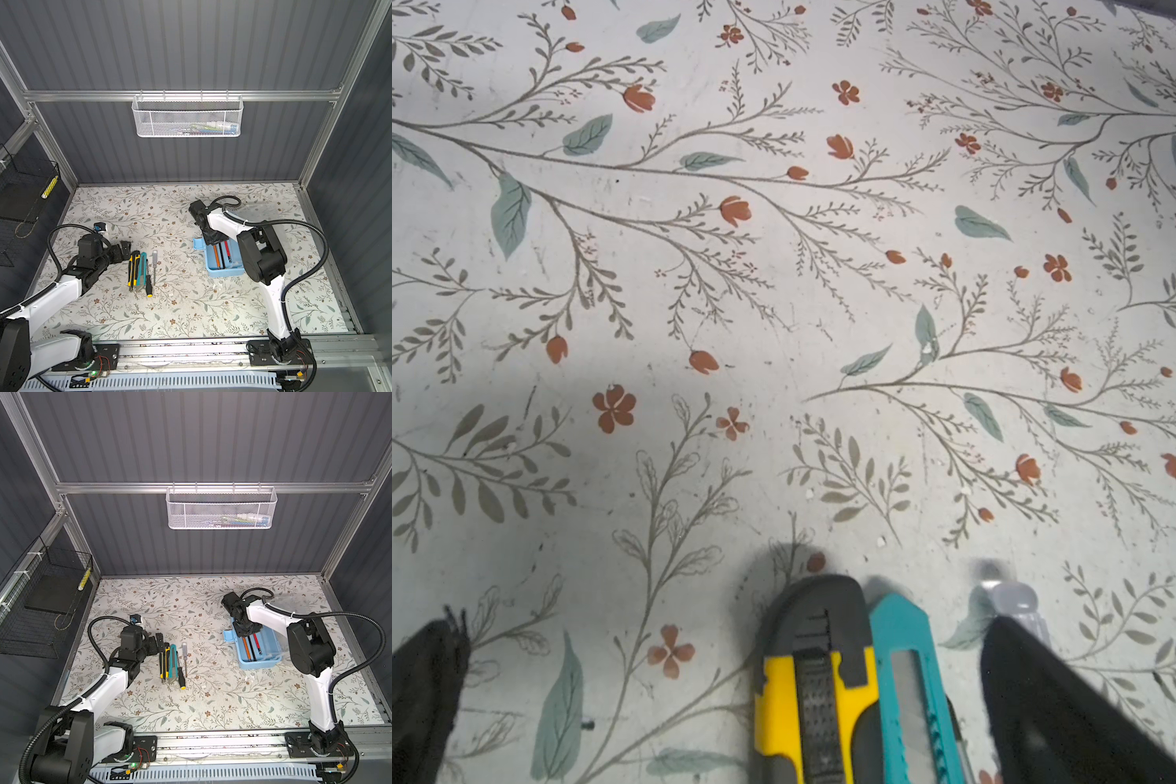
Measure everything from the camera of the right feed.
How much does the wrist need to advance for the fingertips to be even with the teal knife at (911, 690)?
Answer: ~5.1 cm
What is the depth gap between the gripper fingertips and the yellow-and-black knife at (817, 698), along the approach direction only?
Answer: ~3.8 cm
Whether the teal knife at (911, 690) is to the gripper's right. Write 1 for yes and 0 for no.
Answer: 1
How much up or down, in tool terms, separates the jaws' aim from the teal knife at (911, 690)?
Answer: down by 9.2 cm
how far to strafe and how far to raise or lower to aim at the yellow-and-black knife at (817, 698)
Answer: right by 3.1 cm / down by 7.4 cm
